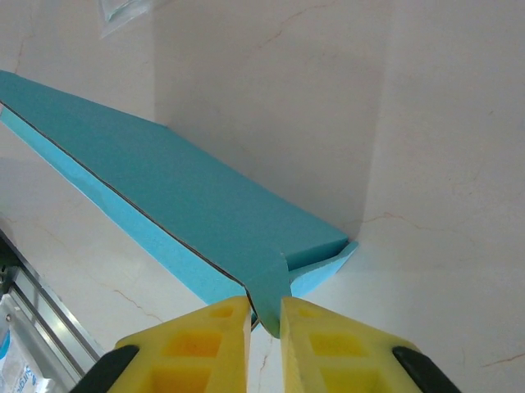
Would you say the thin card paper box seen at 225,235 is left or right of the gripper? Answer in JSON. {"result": "left"}
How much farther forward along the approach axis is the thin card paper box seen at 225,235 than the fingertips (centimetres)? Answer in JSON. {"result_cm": 4.1}
